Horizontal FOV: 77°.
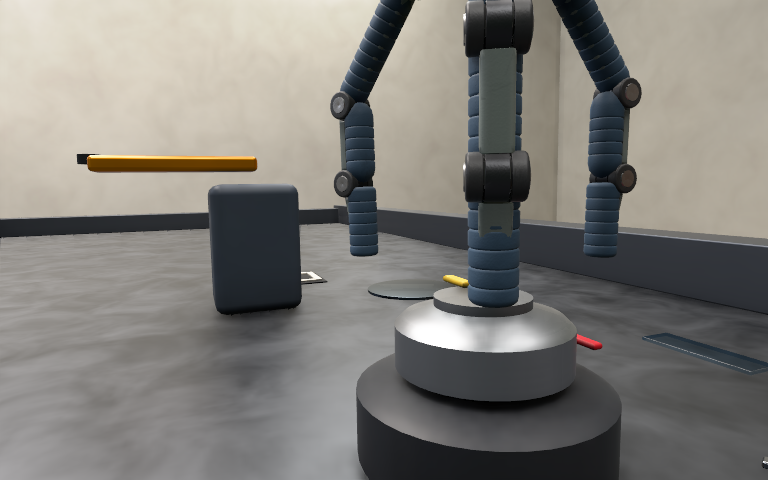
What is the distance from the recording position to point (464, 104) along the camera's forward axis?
16.707ft

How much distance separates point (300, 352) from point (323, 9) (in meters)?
4.708

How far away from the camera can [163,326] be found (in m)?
0.410

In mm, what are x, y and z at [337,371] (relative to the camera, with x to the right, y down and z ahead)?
(-29, 83, 302)

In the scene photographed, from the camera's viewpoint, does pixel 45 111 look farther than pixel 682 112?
No

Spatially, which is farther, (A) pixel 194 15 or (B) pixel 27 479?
(A) pixel 194 15

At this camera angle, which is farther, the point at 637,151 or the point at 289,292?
the point at 637,151

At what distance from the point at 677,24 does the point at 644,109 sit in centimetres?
73.5

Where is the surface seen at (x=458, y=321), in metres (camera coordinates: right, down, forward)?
(0.029, 0.032, 0.186)

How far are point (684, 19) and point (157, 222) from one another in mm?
4575

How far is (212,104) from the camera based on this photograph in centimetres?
418.8

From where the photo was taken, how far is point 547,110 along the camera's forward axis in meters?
5.490

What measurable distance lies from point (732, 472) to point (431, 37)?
16.973 feet

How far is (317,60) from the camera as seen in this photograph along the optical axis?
4.485 metres

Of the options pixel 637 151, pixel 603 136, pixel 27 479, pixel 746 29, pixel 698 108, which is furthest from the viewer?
pixel 637 151

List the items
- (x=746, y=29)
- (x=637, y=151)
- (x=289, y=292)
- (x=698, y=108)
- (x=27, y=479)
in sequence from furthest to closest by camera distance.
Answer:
(x=637, y=151) → (x=698, y=108) → (x=746, y=29) → (x=289, y=292) → (x=27, y=479)

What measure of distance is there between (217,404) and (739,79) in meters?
4.667

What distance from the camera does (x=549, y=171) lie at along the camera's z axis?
5.580 m

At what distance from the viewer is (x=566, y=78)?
17.750 ft

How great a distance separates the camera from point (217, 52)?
416.4cm

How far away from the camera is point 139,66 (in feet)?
12.984

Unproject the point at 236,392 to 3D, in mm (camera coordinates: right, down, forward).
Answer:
(-84, 87, 273)

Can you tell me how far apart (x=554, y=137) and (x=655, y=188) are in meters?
1.428
